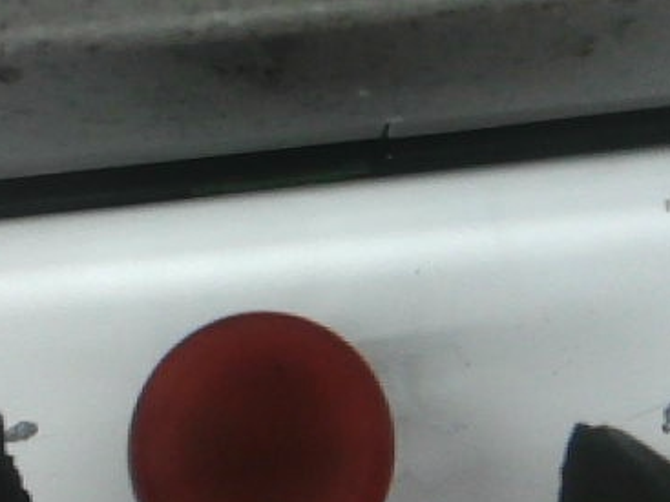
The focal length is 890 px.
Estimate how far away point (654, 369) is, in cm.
20.5
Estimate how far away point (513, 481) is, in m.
0.198
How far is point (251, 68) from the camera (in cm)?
13.3
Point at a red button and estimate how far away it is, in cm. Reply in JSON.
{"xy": [261, 433], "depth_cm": 12.8}
